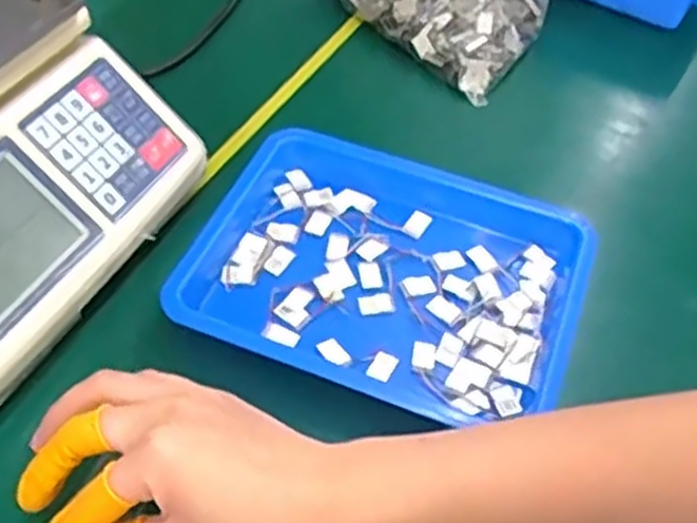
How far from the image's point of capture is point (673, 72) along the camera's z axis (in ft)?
2.309

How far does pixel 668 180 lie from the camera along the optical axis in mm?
575

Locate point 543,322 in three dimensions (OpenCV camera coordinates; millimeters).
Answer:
(113, 35, 481)

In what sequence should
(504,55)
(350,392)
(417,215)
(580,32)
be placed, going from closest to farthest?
(350,392) < (417,215) < (504,55) < (580,32)

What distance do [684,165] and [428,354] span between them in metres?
0.265

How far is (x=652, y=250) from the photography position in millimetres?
530

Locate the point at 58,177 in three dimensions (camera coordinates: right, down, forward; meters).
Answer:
(-0.160, -0.046, 0.449)

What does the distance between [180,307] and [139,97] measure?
0.457 ft

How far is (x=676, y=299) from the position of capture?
0.509 m

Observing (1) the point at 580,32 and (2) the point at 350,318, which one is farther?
(1) the point at 580,32

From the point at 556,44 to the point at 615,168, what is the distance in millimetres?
142

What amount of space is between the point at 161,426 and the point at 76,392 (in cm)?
5.6

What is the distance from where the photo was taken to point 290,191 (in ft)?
1.748

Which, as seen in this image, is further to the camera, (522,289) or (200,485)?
(522,289)

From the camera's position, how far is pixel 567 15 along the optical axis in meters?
0.696

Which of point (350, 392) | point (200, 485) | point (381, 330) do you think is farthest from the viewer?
point (381, 330)

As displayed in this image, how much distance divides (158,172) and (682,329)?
330 mm

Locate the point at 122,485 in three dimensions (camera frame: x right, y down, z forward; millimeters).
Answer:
(-89, 88, 320)

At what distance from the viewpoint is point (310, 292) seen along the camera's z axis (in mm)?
478

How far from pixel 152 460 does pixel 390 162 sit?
281 millimetres

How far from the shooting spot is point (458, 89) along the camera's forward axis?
0.622 metres

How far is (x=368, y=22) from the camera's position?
0.663 m
